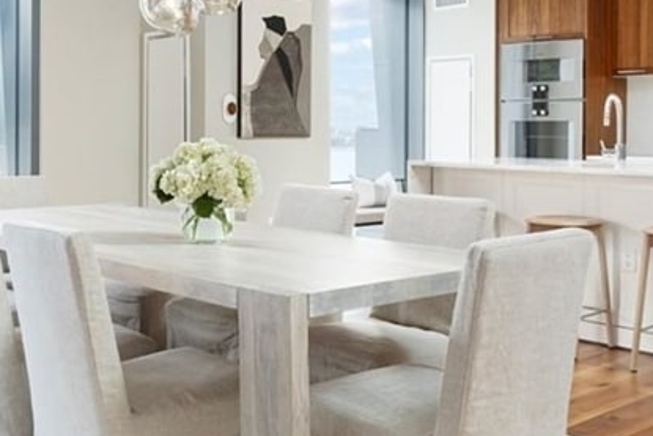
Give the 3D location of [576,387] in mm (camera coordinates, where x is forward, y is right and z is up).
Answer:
(4254, 1066, -727)

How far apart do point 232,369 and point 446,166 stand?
3.21 meters

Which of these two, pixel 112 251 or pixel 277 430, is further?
pixel 112 251

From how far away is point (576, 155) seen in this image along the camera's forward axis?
7556 mm

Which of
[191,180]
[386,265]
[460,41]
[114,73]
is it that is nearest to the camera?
[386,265]

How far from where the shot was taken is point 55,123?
595 centimetres

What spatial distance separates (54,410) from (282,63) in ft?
14.2

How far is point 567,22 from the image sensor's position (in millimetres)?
7606

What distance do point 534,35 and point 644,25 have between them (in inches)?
32.2

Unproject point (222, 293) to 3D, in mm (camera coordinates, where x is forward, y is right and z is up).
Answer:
(2157, -228, -166)

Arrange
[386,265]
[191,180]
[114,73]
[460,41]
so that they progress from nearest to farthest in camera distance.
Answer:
[386,265], [191,180], [114,73], [460,41]

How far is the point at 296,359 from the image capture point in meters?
1.98

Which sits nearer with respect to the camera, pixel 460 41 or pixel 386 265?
pixel 386 265

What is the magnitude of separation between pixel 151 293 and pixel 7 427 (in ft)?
3.50

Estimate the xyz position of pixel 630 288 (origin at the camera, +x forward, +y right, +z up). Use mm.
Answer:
(4943, 1498, -352)

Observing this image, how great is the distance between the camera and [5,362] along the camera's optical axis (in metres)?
2.63

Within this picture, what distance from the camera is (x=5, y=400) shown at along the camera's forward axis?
265 centimetres

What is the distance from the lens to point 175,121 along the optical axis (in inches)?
238

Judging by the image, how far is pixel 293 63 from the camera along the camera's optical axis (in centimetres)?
640

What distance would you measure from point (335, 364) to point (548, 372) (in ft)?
2.94

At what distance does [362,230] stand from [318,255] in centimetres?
444

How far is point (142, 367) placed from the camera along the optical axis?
2511mm

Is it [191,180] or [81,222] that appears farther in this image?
[81,222]
